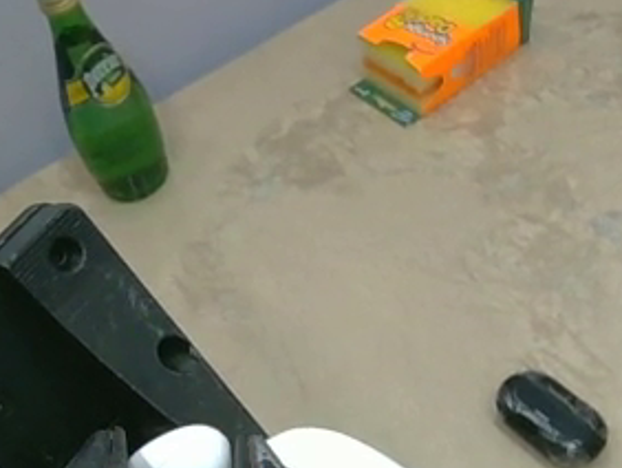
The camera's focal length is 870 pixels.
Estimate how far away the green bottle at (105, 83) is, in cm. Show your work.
Actual size ≈ 5.5 cm
Edges: (62, 98), (133, 74)
Size in pixels = √((133 - 62)² + (98 - 74)²) = 75 px
Distance = focal length × actual size / size in pixels = 870 × 5.5 / 75 = 63.8 cm
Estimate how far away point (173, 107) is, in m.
0.767
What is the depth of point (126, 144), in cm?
66.5
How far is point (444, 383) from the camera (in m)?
0.552
